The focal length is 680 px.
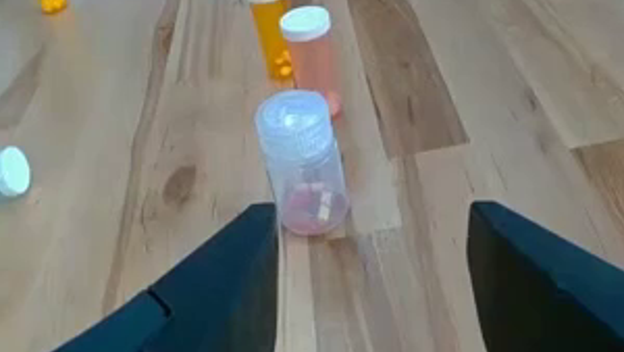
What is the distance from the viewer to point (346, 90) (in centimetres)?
39.9

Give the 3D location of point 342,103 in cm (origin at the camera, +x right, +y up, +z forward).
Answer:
(1.8, 4.3, 38.8)

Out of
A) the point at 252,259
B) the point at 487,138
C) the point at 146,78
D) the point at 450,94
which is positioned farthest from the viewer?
the point at 146,78

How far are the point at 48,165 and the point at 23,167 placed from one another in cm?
1.9

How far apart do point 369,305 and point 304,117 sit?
0.265ft

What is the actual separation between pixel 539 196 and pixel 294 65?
0.14m

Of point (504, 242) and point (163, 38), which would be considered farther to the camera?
point (163, 38)

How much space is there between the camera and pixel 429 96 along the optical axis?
0.38m

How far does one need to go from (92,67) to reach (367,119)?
0.22 meters

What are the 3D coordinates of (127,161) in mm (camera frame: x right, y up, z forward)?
(-104, 9, 383)

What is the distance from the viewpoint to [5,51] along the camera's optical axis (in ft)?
1.72

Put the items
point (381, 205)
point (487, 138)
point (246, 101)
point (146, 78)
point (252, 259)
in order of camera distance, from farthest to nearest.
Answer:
1. point (146, 78)
2. point (246, 101)
3. point (487, 138)
4. point (381, 205)
5. point (252, 259)

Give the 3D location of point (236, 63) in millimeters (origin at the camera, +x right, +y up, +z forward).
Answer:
(-51, 76, 445)

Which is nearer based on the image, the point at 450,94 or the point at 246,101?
the point at 450,94

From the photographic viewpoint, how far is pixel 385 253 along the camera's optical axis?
0.977 ft

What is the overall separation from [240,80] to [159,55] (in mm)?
80

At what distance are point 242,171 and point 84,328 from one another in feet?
0.36

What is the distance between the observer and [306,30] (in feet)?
1.11

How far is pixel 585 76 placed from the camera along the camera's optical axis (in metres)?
0.37

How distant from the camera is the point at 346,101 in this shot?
0.39 meters

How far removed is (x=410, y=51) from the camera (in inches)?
16.45

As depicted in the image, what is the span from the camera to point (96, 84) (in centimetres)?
45.6

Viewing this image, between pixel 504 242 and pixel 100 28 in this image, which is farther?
pixel 100 28
